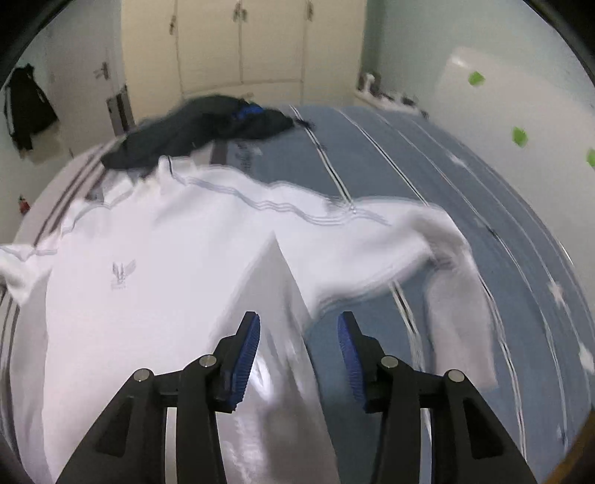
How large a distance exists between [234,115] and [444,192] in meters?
0.58

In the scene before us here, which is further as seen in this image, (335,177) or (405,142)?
(405,142)

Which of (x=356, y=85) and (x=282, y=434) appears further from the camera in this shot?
(x=356, y=85)

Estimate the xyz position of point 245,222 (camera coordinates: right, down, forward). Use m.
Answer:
(-0.077, -0.053, 0.330)

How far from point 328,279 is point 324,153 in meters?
0.36

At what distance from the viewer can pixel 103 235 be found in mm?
279

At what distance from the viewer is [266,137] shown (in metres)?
0.54

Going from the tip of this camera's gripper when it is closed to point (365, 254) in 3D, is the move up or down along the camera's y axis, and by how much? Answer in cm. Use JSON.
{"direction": "up", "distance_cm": 4.0}

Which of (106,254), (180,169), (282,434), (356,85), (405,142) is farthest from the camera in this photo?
(356,85)

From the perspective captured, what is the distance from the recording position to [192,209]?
341 millimetres

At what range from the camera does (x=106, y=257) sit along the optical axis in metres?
0.25

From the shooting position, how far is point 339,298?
24.9cm

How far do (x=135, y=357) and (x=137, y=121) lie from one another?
1577mm

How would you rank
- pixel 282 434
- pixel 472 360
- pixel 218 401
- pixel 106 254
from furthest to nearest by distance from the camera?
pixel 106 254, pixel 472 360, pixel 282 434, pixel 218 401

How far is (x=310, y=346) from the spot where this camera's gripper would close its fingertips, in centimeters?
10.0

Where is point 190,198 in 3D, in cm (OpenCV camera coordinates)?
(-18.2, -10.0, 35.0)

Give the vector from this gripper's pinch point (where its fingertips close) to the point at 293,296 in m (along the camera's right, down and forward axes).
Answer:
(-0.006, 0.005, 0.115)

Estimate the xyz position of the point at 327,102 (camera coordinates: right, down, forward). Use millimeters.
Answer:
(204, -1057, 1296)

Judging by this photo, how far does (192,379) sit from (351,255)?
0.767ft

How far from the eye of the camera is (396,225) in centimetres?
27.3

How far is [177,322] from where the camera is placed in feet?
0.71

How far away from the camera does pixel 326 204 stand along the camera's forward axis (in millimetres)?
356

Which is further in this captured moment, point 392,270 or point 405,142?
point 405,142

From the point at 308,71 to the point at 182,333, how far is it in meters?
1.55

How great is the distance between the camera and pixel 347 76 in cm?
115.8

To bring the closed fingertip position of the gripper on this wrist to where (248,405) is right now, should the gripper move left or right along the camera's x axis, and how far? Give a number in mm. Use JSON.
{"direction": "left", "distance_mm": 43}

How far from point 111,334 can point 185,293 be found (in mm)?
109
